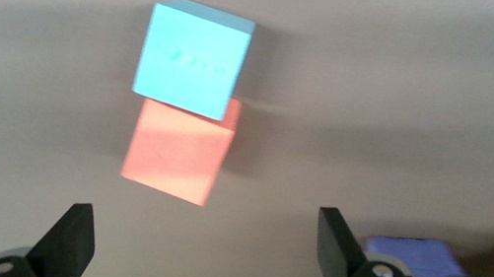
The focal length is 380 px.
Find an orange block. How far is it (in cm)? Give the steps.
Pixel: (177, 155)
Edge pixels: (137, 122), (225, 156)
Size in the image = sqrt((225 - 137)**2 + (156 - 122)**2) = 94 px
Real size ~ 6.3 cm
Depth = focal length * real size / size in the image = 380 * 6.3 / 94 = 25.5 cm
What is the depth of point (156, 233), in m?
0.346
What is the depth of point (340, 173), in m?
0.311
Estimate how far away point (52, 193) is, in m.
0.345
